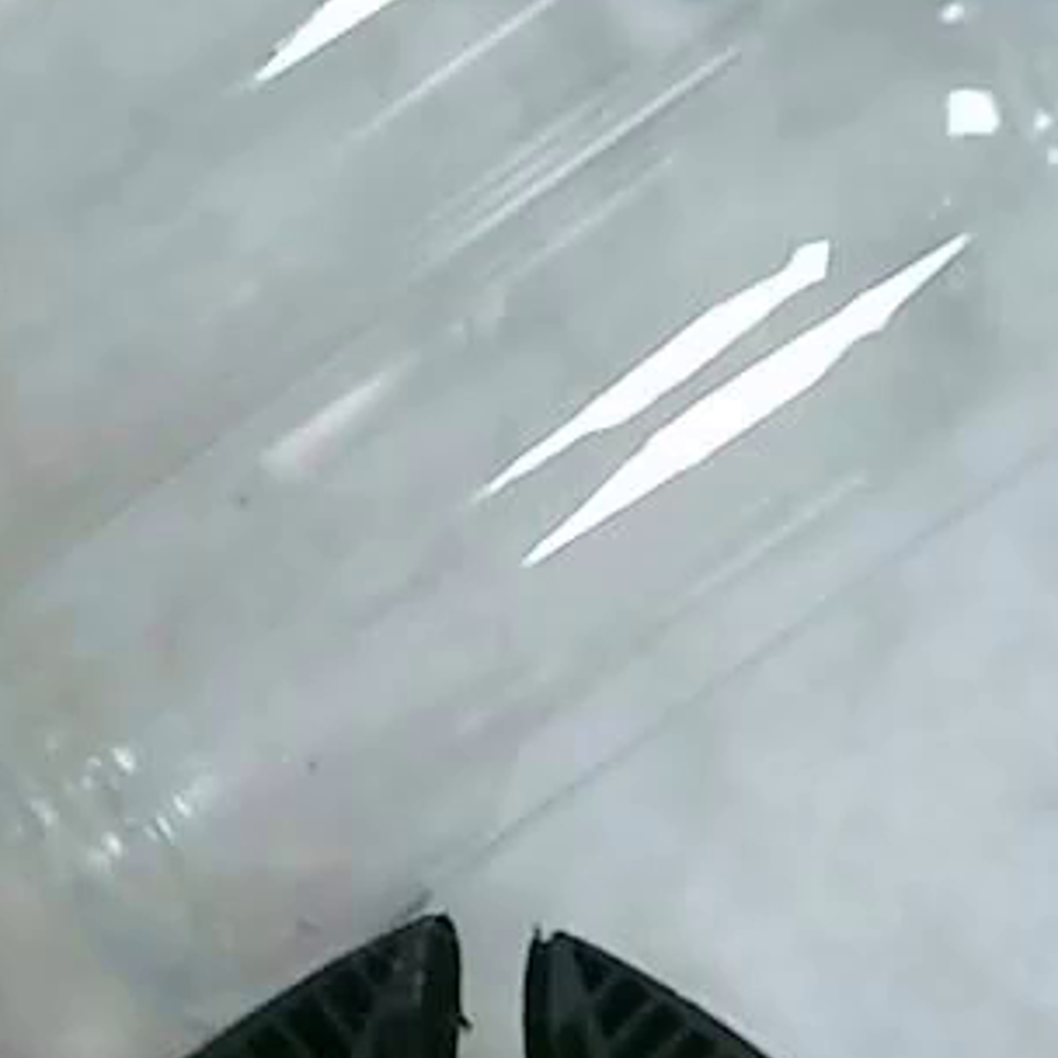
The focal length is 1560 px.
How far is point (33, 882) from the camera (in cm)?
14.9
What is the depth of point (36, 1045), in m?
0.148
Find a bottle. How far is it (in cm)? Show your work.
Location: (840, 259)
Endpoints: (513, 209), (801, 593)
Size in the image = √((801 - 513)² + (593 - 209)²) = 480 px
True size ≈ 4.6 cm
Distance from the camera = focal length · true size / size in the image = 1560 · 4.6 / 480 = 14.9 cm
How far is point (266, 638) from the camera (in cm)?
14.8
